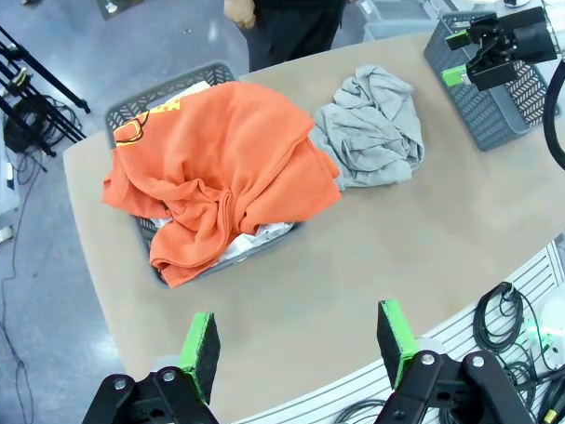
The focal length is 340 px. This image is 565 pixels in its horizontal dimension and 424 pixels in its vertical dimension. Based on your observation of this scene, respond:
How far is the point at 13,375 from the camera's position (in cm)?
119.2

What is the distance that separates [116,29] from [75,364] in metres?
1.851

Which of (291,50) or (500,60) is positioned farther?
(291,50)

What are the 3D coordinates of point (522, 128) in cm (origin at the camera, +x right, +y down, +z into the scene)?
(59.3, -20.8, 66.8)

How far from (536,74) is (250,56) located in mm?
909

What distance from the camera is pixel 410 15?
1797 millimetres

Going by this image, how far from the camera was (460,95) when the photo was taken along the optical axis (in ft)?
2.056

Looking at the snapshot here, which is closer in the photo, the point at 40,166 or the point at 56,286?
the point at 56,286

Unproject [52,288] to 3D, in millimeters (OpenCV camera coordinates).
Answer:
(-1095, 363, 1319)

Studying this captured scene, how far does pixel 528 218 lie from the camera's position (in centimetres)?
61.9

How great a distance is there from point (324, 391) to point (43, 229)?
1.493 m

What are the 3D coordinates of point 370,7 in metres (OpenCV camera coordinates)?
(0.510, -1.181, 1.658)

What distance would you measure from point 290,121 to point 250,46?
76.5cm

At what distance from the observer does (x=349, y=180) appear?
1.913 ft

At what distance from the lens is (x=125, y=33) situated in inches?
64.50

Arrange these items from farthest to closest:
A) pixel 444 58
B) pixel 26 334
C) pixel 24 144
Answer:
pixel 24 144 → pixel 26 334 → pixel 444 58

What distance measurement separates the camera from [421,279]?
57.4 cm

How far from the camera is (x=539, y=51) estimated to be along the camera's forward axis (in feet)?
0.980

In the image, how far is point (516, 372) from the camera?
2.227ft

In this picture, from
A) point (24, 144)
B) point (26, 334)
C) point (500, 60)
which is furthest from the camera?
point (24, 144)

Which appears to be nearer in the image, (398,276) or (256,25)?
(398,276)

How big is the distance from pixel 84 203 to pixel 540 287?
113.3 cm

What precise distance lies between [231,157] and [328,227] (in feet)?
0.775
